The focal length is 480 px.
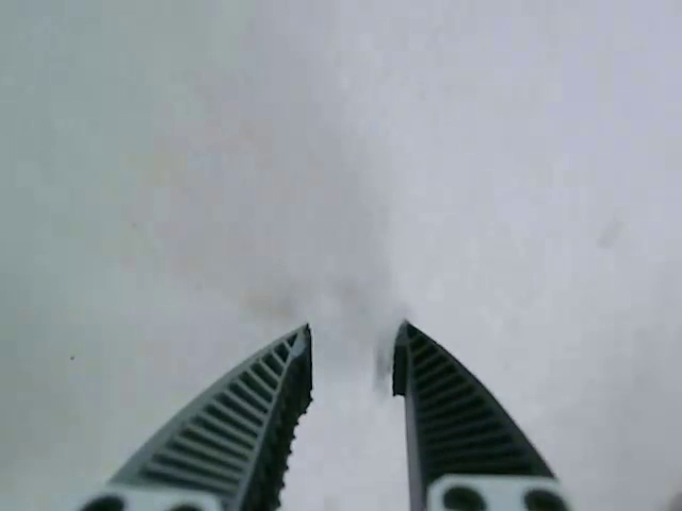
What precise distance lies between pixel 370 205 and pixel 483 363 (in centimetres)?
5.7

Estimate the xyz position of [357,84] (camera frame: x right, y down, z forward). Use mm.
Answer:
(4, -44, 123)

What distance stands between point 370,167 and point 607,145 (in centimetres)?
6.5

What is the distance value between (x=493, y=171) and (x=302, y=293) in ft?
0.202

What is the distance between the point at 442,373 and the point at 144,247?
8.3cm

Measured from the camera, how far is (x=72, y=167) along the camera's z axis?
123 mm

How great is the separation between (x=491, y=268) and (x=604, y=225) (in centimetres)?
3.3

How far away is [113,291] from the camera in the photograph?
130mm

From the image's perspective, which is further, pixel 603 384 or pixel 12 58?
pixel 603 384

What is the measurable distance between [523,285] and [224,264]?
3.31 inches

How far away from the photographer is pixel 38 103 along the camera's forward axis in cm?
11.9

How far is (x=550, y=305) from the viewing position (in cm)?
13.9

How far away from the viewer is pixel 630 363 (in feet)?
0.472

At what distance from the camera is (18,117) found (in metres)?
0.120

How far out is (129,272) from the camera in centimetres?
12.9

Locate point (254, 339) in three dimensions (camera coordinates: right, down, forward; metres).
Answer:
(-0.024, 0.023, 0.134)

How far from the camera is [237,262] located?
0.130m

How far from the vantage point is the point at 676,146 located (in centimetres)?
13.1

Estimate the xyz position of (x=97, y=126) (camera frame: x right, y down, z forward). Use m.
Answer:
(-0.061, -0.033, 0.121)
